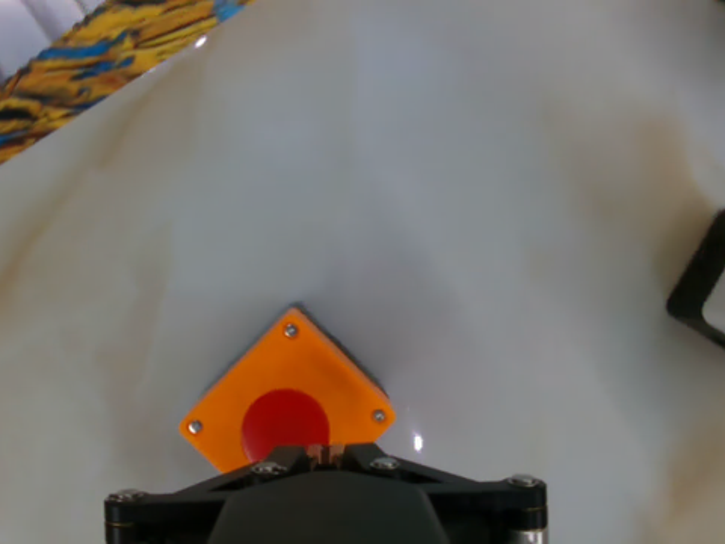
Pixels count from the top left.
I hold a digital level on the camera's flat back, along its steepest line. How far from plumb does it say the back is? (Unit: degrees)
84°
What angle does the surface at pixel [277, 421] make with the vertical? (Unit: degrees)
85°
